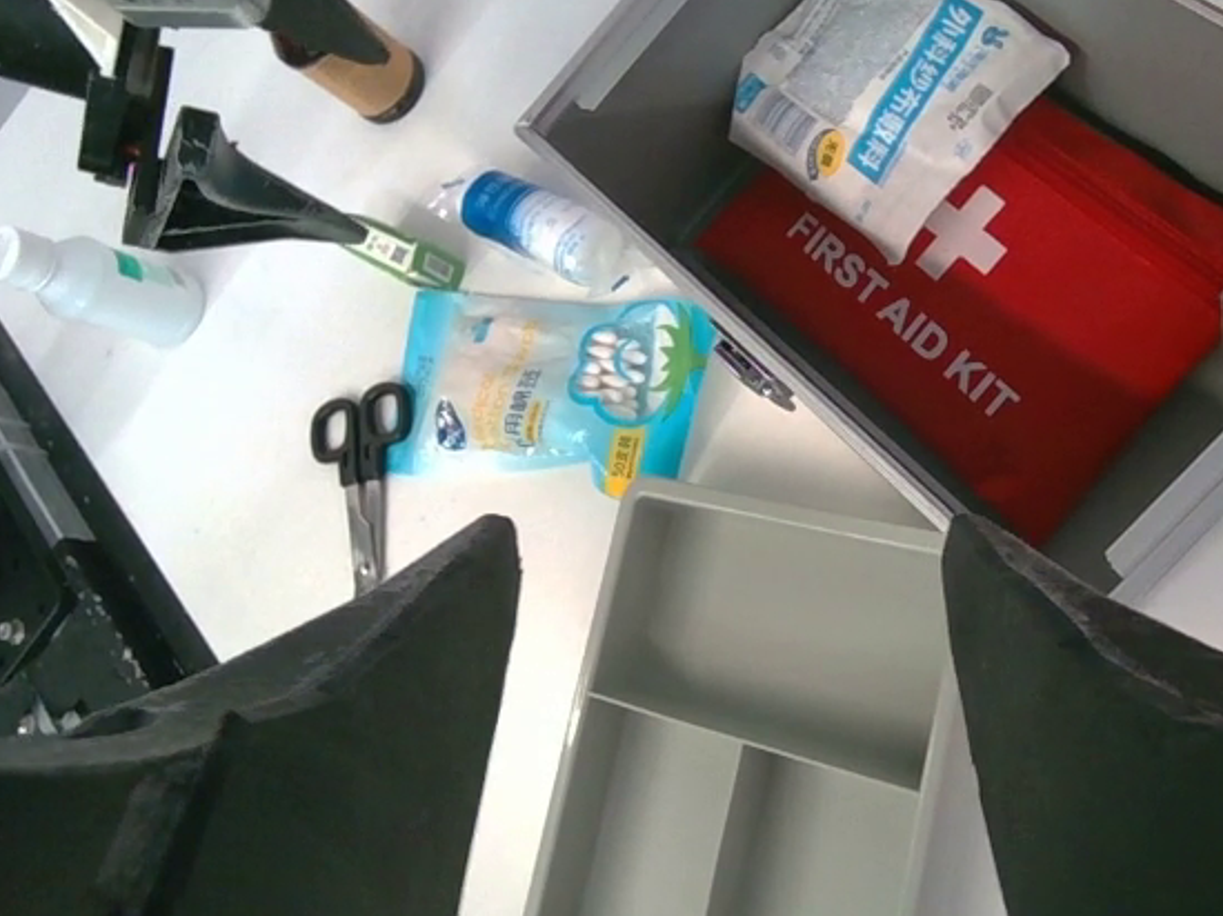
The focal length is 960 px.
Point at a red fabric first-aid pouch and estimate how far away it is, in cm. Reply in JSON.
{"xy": [1037, 325], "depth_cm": 33.2}
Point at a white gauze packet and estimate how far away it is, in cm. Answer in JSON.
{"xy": [895, 78], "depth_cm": 34.6}
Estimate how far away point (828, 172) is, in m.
0.353
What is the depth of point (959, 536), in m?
0.137
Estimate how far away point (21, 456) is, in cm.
57.2
